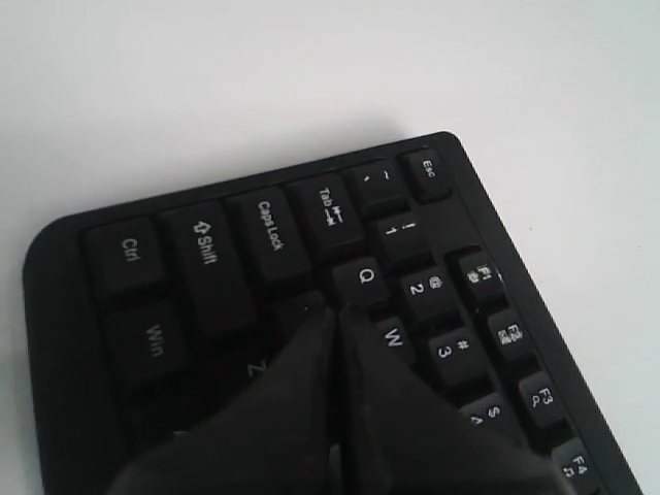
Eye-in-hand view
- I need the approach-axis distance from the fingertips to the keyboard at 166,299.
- 1.6 centimetres.
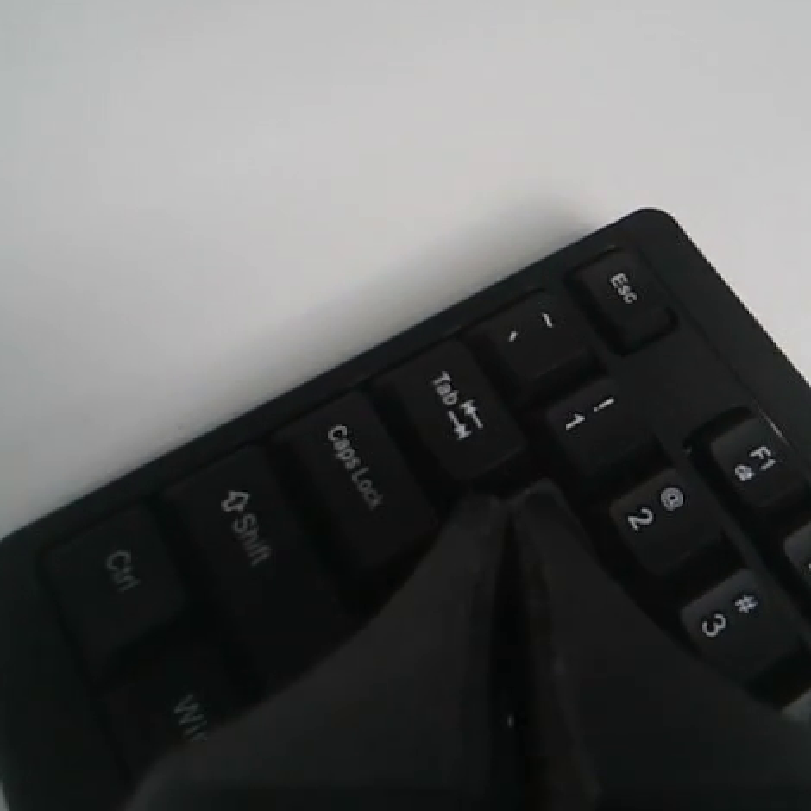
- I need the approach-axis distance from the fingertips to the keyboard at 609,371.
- 3.8 centimetres.
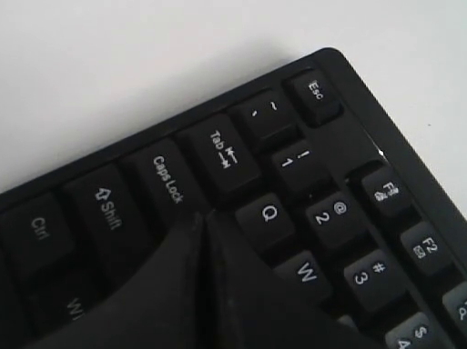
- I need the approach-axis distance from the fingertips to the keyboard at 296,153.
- 2.7 centimetres.
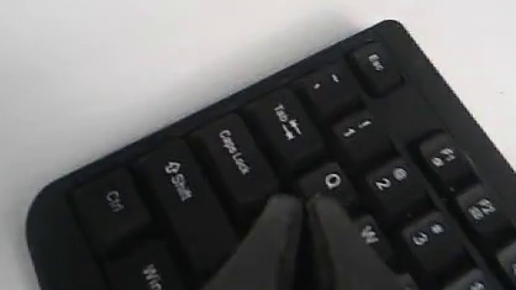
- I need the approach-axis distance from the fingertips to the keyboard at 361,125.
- 7.7 centimetres.
